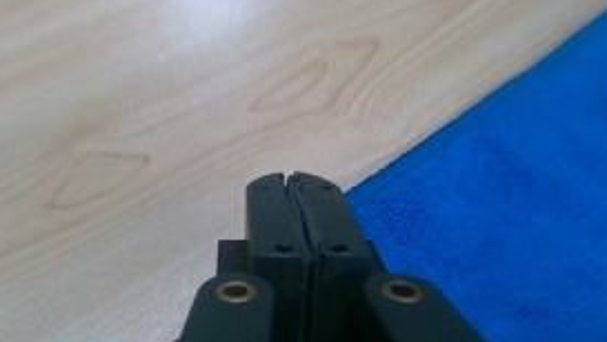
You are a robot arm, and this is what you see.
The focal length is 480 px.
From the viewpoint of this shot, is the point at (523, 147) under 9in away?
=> Yes.
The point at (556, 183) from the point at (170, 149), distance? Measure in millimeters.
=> The Euclidean distance from the point at (556, 183) to the point at (170, 149) measures 124mm.
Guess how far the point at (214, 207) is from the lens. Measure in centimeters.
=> Measured from the camera, the point at (214, 207) is 13.8cm away.
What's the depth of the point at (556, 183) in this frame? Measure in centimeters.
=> The distance between the lens and the point at (556, 183) is 16.7cm.
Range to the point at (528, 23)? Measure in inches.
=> The camera sees the point at (528, 23) at a depth of 8.4in.
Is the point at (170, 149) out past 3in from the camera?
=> Yes.
